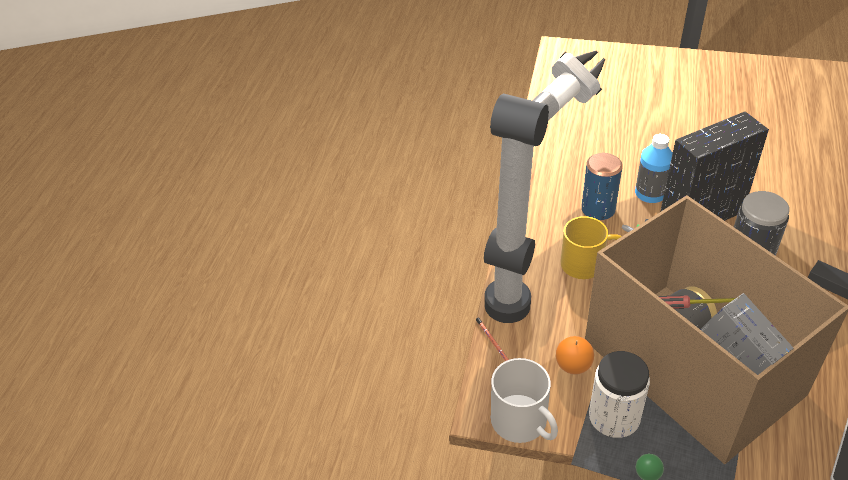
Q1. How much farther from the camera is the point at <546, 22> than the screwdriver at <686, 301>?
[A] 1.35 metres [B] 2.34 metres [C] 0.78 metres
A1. [B]

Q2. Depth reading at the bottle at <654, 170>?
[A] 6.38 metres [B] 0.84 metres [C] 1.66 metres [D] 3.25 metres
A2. [C]

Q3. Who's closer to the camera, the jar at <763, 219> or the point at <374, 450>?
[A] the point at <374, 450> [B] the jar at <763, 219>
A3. [B]

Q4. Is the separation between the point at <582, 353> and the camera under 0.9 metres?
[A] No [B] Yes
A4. [A]

